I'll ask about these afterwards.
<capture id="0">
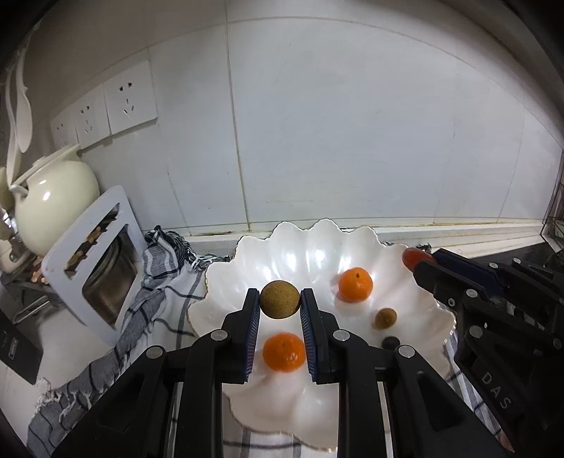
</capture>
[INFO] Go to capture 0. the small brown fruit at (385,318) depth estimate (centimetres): 22.4
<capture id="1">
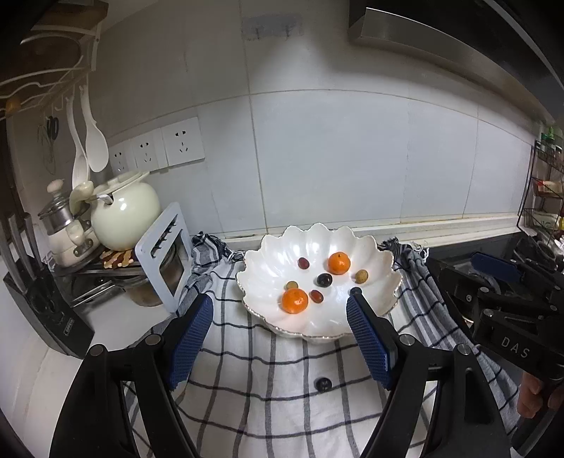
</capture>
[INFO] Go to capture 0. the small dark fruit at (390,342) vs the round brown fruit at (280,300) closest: round brown fruit
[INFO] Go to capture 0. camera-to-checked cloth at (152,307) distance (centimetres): 25.7
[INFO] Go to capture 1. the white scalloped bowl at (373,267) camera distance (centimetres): 40.0
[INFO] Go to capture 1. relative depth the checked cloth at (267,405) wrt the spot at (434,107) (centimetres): -9.9
